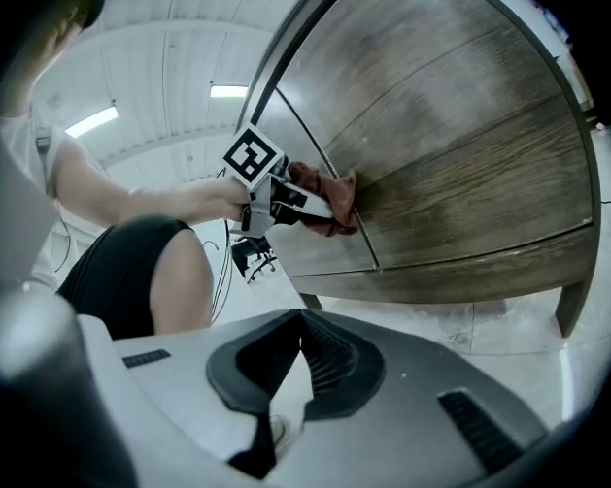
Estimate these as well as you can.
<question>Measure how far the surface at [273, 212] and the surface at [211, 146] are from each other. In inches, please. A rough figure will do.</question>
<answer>about 145 in</answer>
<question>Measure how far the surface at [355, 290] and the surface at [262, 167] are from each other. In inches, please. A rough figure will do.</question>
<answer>about 13 in</answer>
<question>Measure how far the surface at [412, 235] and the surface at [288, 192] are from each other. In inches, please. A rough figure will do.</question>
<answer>about 8 in</answer>
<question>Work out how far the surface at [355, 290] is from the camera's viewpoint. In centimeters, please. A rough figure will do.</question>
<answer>about 35 cm</answer>
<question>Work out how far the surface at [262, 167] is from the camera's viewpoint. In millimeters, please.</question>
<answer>about 167 mm</answer>
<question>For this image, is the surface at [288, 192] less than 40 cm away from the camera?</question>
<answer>yes</answer>
